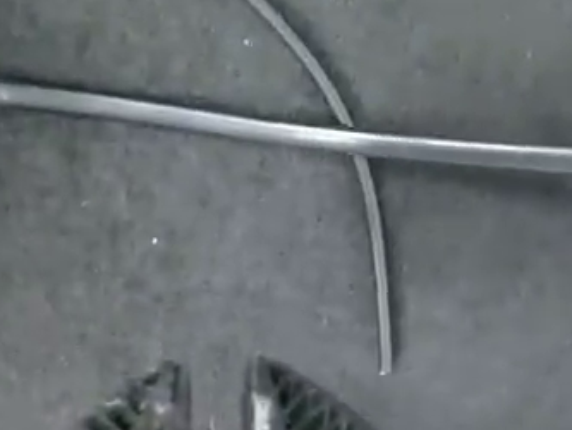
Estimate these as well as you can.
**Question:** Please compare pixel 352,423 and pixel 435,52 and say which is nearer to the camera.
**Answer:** Pixel 352,423

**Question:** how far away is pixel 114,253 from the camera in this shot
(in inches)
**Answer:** 6.7 inches

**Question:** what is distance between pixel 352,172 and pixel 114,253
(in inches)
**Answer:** 2.2 inches

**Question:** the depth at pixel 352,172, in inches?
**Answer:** 6.5 inches

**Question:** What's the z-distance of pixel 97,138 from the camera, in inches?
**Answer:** 6.4 inches

